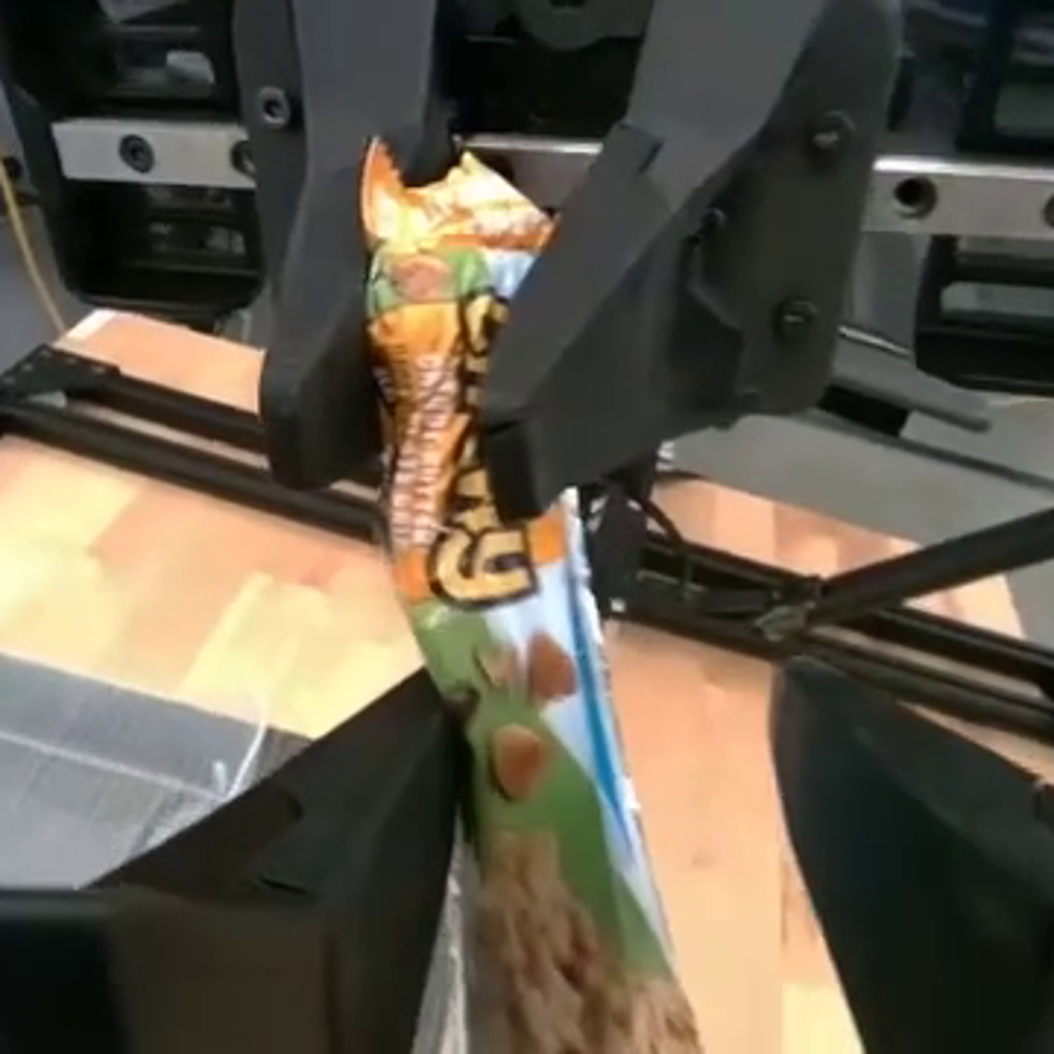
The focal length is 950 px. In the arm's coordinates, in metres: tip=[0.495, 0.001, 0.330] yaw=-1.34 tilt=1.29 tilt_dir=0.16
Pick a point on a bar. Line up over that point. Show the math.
Bar: pixel (493, 587)
Going straight down, the gripper lands: below the image
Offset right in the image ≈ -0.015 m
Offset up in the image ≈ -0.004 m
Image right, in the arm's axes = (cos(yaw), sin(yaw)) = (cos(-1.34), sin(-1.34)) = (0.229, -0.973)
Image up, in the arm's axes = (-sin(yaw), cos(yaw)) = (0.973, 0.229)
Move = offset right · image right + offset up · image up = -0.015 · (0.229, -0.973) + (-0.004) · (0.973, 0.229) = (-0.007, 0.014) m
New position = tip + move = (0.495, 0.001) + (-0.007, 0.014) = (0.488, 0.015) m
Length of the move = √((-0.007)² + 0.014²) = 0.016 m
Already lined up (within 0.02 m)? 0.016 < 0.02, so yes
